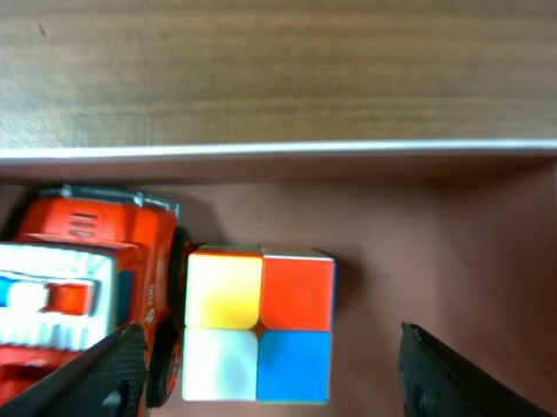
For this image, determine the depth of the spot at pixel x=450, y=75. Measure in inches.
7.3 inches.
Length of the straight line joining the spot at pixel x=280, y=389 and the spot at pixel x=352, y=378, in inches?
2.9 inches.
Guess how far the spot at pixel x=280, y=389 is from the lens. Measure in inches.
4.6 inches.
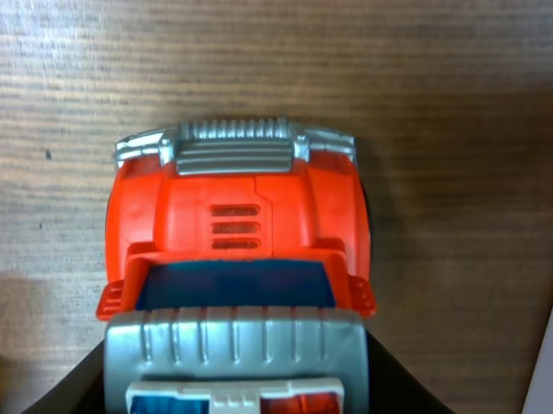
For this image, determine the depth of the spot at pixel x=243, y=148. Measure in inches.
3.3 inches.
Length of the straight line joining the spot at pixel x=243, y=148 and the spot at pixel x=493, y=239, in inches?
3.7 inches.
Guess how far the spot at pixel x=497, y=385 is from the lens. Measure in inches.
6.0 inches.
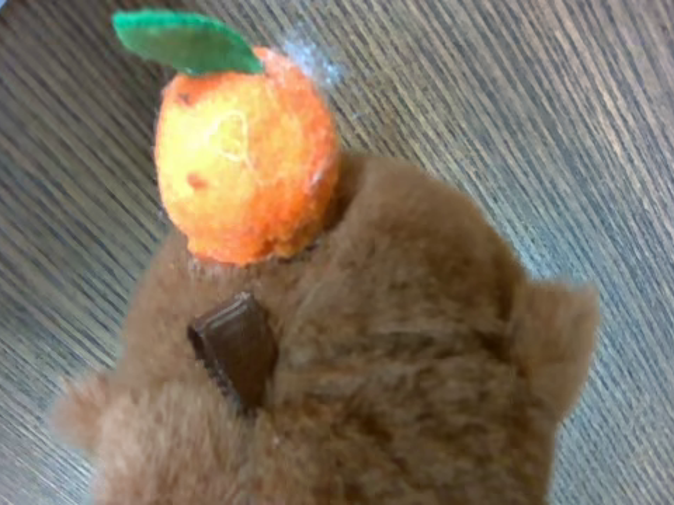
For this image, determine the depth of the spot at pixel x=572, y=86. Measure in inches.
3.5 inches.
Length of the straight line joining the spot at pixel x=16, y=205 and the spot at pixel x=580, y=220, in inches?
4.7 inches.
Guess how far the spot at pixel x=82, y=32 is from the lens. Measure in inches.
3.2 inches.
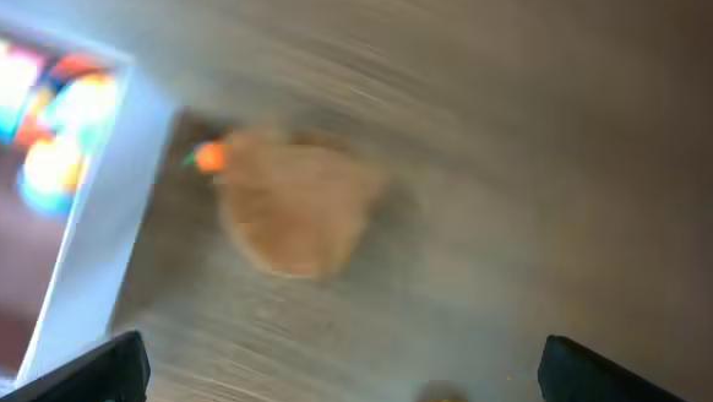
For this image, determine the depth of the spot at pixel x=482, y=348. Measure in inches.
12.8 inches.
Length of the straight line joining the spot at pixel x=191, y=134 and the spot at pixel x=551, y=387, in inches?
11.6 inches.
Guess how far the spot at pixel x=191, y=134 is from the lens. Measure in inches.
12.1 inches.
